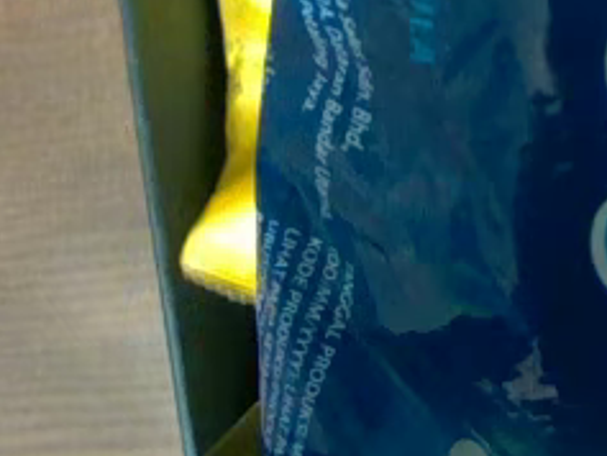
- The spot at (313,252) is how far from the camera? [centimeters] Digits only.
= 7.1
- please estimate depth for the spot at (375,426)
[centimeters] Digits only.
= 6.9
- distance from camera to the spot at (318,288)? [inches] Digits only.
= 2.8
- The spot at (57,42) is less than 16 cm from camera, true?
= no
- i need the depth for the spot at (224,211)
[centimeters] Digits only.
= 18.5
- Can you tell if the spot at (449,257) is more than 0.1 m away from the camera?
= no
